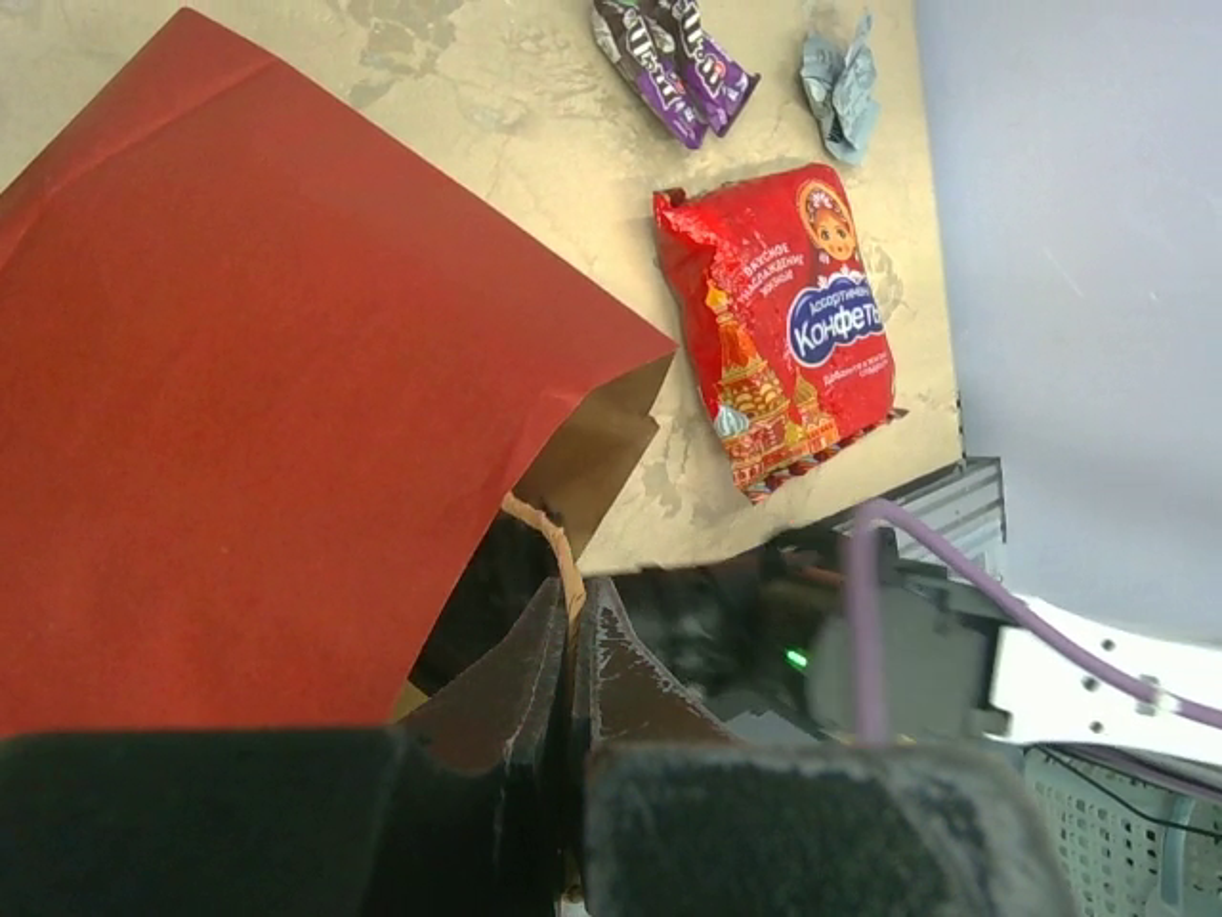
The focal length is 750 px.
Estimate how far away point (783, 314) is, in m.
0.562
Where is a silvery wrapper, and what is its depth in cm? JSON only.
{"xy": [837, 81], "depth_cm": 63.3}
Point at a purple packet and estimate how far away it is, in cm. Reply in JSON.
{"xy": [625, 37], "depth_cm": 51.7}
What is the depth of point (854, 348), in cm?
60.7
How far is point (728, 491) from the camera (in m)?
0.624
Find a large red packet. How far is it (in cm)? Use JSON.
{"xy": [760, 256], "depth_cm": 54.7}
